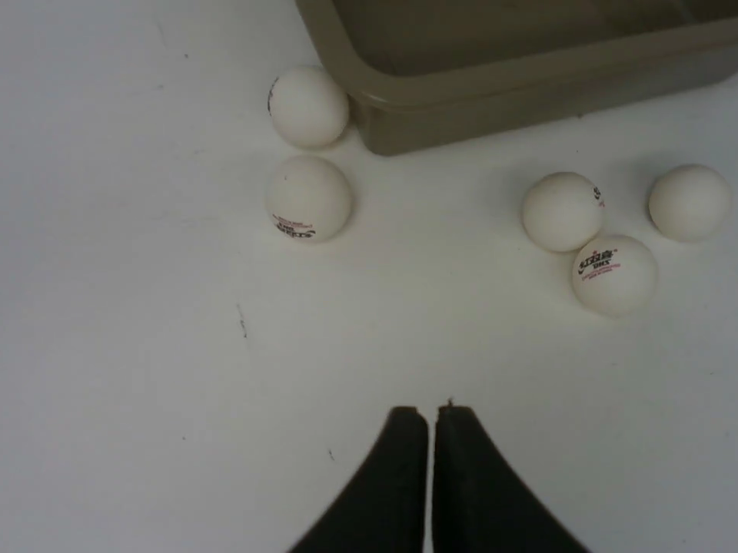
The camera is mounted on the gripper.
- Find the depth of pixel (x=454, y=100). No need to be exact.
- about 28 cm
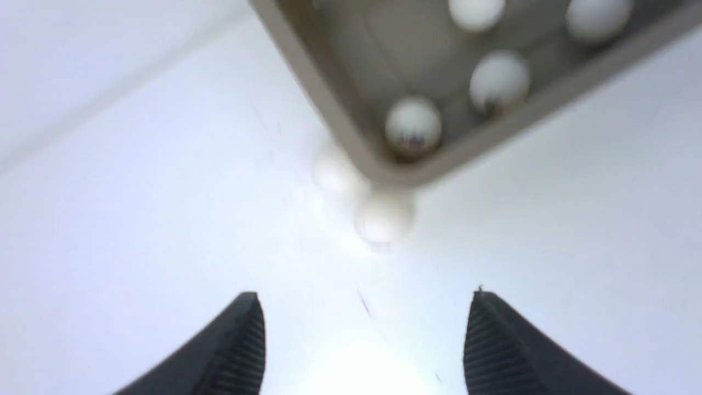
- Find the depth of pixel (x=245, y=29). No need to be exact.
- about 42 cm
